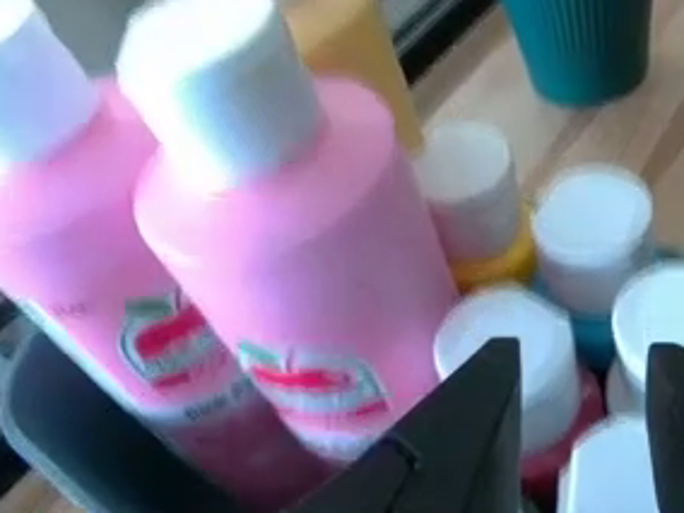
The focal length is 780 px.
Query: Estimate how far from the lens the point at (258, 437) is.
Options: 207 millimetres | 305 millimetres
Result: 207 millimetres
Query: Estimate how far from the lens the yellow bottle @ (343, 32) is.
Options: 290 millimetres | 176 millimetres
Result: 176 millimetres
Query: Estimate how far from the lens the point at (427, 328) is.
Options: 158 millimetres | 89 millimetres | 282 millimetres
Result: 158 millimetres
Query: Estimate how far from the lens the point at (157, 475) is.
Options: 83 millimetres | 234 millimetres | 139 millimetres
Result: 234 millimetres
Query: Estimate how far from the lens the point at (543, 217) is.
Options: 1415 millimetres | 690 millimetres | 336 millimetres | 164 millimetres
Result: 164 millimetres
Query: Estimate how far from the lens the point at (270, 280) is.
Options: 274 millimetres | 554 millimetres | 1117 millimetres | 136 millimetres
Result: 136 millimetres
